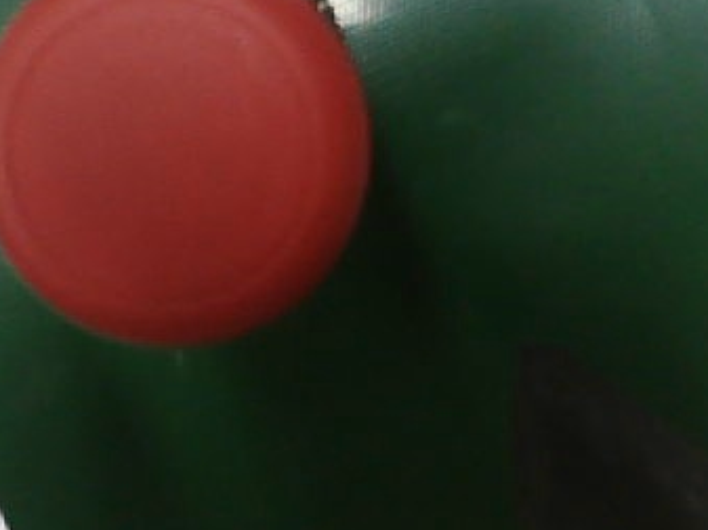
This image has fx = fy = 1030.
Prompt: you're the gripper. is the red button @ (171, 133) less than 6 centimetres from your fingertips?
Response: yes

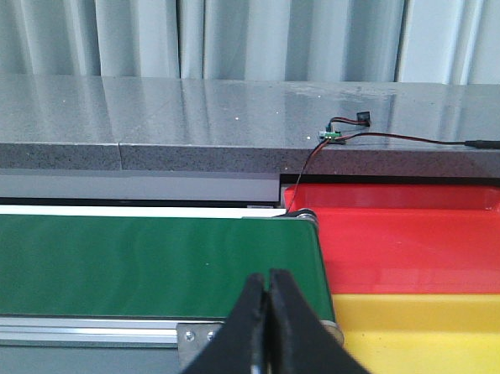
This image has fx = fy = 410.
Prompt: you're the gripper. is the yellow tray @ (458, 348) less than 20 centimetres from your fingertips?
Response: no

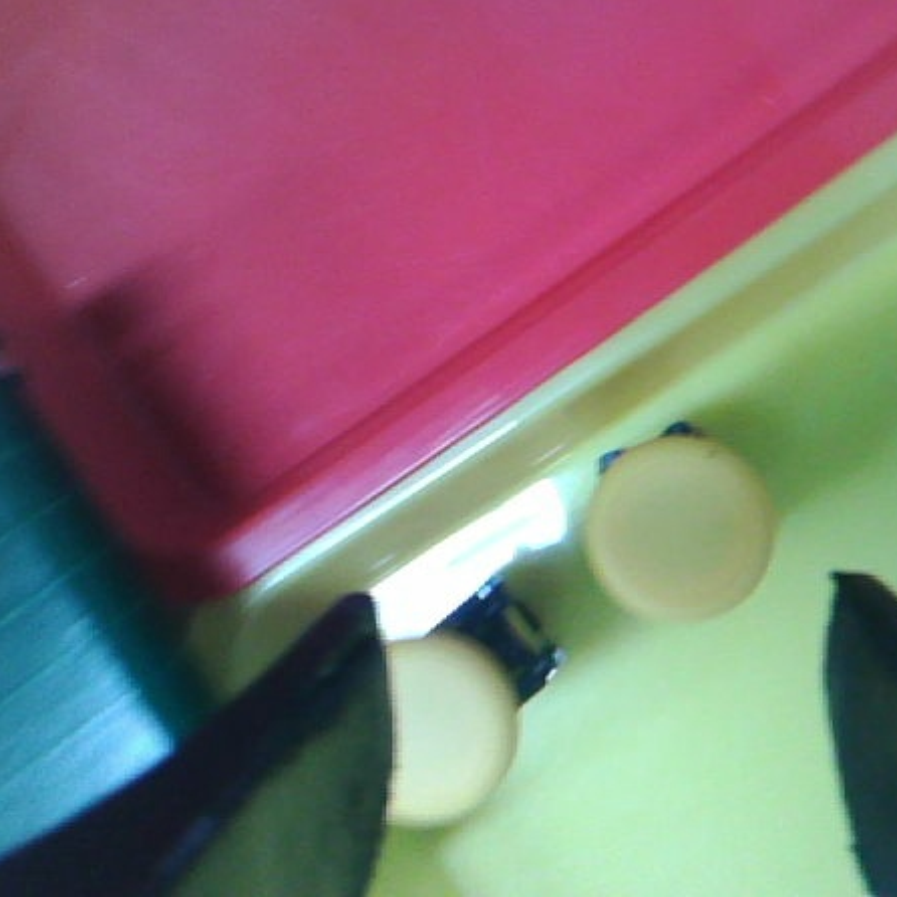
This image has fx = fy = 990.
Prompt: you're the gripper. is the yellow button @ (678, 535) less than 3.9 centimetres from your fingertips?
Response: no

